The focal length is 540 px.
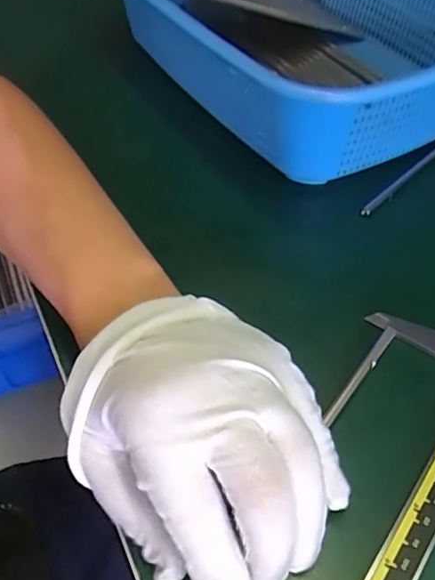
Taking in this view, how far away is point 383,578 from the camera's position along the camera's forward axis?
192 mm

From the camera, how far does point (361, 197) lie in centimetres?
32.7

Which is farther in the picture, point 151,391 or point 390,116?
point 390,116

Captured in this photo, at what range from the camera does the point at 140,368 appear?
0.19 metres

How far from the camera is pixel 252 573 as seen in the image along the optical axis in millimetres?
183

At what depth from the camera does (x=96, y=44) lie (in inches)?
23.51

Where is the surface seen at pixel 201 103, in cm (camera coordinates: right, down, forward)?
(-1.0, -12.5, 37.5)

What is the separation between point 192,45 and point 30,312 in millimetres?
716

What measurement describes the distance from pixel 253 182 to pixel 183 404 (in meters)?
0.20

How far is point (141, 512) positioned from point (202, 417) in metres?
0.05

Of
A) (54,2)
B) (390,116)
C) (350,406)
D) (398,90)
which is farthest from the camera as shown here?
(54,2)

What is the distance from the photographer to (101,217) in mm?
263

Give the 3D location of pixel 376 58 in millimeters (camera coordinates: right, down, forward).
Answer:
(134, -193, 457)

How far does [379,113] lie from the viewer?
298 millimetres

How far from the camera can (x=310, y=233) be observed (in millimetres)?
327

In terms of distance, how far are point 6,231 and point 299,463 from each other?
0.18 metres

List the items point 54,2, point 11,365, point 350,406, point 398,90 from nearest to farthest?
point 350,406 < point 398,90 < point 54,2 < point 11,365

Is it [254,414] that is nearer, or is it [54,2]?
[254,414]

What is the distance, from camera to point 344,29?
0.42 metres

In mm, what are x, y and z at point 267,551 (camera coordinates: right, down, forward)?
(16, 87, 175)

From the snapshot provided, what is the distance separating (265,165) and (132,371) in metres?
0.20

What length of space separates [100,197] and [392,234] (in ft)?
0.57
